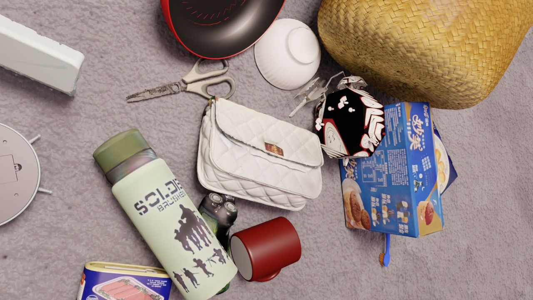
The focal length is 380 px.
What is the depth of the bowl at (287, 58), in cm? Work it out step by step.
Edge pixels: (287, 18), (287, 90)
Physical size across the line of sight ≈ 11.8 cm
Size in the image = 90 − 18 = 72 px
Distance = focal length × physical size / size in the image = 380 × 11.8 / 72 = 62.3 cm
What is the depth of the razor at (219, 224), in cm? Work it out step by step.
Edge pixels: (227, 195), (227, 254)
Physical size across the line of sight ≈ 8.4 cm
Size in the image = 254 − 195 = 59 px
Distance = focal length × physical size / size in the image = 380 × 8.4 / 59 = 54.1 cm
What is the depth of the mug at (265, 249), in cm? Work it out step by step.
Edge pixels: (234, 263), (299, 238)
Physical size across the line of sight ≈ 10.6 cm
Size in the image = √((299 − 234)² + (263 − 238)²) = 70 px
Distance = focal length × physical size / size in the image = 380 × 10.6 / 70 = 57.5 cm
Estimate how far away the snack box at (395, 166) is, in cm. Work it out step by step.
Edge pixels: (398, 102), (398, 235)
Physical size across the line of sight ≈ 22.2 cm
Size in the image = 235 − 102 = 133 px
Distance = focal length × physical size / size in the image = 380 × 22.2 / 133 = 63.4 cm
